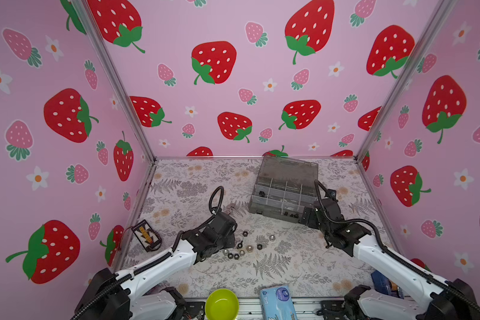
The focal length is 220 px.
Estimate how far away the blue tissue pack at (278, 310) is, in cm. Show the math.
Actual size ≈ 10.6 cm
Edges: (262, 314), (294, 306)
Apparent size = √((294 - 262)² + (314 - 306)²) = 33 px
Distance = focal length · actual size / apparent size = 220 · 10.6 / 33 = 70.7 cm
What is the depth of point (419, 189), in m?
0.840
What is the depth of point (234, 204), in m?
1.038
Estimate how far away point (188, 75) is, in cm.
91.5
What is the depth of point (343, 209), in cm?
102.9
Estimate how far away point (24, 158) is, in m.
0.547
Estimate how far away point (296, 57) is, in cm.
86.2
